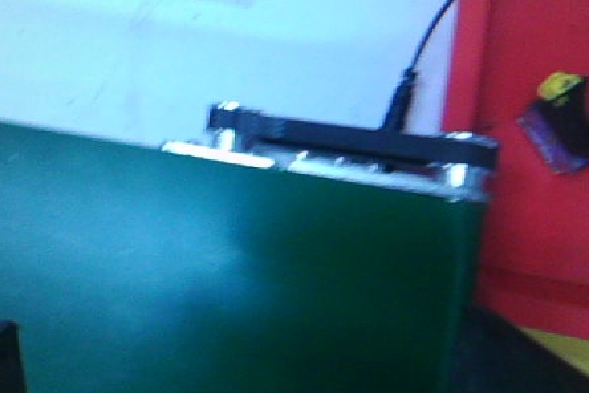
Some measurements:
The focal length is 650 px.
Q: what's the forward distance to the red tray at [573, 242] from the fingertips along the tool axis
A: about 186 mm
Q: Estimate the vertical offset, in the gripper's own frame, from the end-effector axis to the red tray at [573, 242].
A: 63 mm down
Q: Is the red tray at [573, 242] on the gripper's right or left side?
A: right
